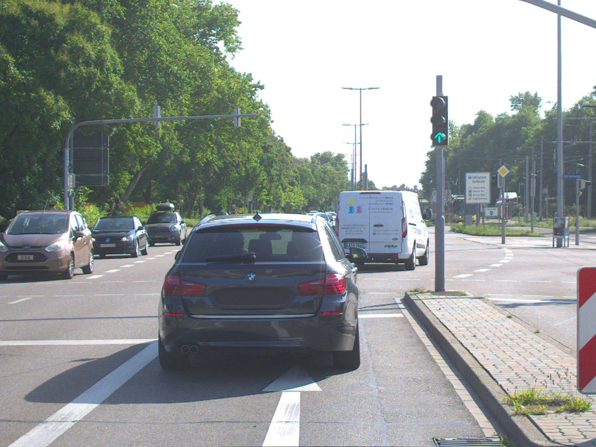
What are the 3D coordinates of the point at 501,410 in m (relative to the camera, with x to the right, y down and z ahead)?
(1.49, 1.36, 9.30)

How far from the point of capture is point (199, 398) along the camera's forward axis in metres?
10.4

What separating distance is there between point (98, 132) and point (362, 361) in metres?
50.8

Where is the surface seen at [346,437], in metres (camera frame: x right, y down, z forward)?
(0.32, 1.41, 8.46)

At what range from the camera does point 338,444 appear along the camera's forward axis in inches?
321

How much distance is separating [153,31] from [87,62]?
8.17 metres

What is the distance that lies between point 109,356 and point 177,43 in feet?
171

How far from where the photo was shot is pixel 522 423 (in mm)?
8357

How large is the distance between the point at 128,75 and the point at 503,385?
164 feet

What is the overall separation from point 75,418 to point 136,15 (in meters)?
55.8

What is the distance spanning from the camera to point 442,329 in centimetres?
1518

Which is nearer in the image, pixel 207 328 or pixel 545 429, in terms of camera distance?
pixel 545 429

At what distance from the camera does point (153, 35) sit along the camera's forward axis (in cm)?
6346

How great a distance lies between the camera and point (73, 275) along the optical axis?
29.6 m

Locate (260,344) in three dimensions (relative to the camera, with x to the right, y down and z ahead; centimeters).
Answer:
(-31, 101, 1068)

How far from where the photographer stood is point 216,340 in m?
10.7

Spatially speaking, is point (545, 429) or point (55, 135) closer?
point (545, 429)

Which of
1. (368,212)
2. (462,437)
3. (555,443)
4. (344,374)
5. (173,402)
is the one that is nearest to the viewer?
(555,443)

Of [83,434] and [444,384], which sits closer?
[83,434]

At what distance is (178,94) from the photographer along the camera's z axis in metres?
64.1

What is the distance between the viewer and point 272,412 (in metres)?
9.73

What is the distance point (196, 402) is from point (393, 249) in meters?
20.4

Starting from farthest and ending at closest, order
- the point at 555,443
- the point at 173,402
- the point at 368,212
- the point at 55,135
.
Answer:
1. the point at 55,135
2. the point at 368,212
3. the point at 173,402
4. the point at 555,443
